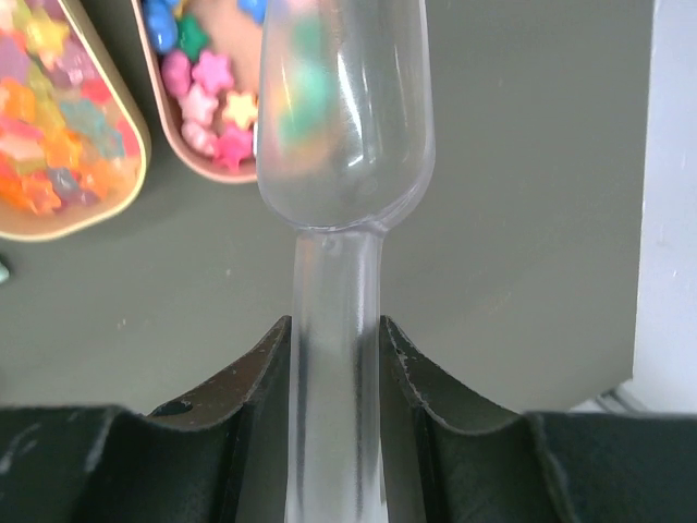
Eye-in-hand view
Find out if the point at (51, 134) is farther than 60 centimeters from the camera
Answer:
no
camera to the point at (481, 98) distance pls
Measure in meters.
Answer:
0.316
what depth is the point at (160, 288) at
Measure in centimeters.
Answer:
31.0
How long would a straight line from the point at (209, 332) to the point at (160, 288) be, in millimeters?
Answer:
53
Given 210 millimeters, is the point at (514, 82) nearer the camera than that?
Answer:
no
